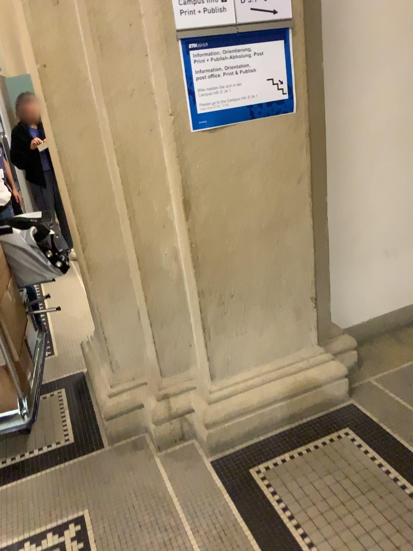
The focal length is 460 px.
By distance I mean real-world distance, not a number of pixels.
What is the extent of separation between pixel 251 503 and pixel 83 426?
0.94 m

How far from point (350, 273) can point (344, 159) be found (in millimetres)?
604

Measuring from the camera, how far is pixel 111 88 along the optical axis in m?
1.58

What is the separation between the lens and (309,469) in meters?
1.80

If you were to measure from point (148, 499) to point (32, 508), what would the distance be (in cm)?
46

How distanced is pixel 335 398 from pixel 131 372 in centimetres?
95

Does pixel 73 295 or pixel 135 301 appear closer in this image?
pixel 135 301

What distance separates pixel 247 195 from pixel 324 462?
1.10 meters

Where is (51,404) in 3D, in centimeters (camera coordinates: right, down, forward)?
(-82, 69, 242)

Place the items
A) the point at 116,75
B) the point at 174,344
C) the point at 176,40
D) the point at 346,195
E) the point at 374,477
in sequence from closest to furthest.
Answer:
the point at 176,40 < the point at 116,75 < the point at 374,477 < the point at 174,344 < the point at 346,195

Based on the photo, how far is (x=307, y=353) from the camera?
2.09m

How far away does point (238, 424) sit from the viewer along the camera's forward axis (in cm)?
196

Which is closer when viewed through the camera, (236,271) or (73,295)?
(236,271)

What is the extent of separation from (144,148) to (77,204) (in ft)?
1.18

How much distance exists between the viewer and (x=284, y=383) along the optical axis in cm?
201

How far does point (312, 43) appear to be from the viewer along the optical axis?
1.83 meters

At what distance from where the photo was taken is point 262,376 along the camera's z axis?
2006 millimetres

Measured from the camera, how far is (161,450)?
1995 mm

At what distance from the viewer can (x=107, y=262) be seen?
191 cm

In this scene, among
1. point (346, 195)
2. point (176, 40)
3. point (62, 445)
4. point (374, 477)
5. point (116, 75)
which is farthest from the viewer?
point (346, 195)

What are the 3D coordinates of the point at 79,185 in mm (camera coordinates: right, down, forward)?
(-497, -345, 1781)

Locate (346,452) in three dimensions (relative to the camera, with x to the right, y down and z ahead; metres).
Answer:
(0.56, 0.72, 1.86)

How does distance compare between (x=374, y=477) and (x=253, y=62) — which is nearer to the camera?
(x=253, y=62)
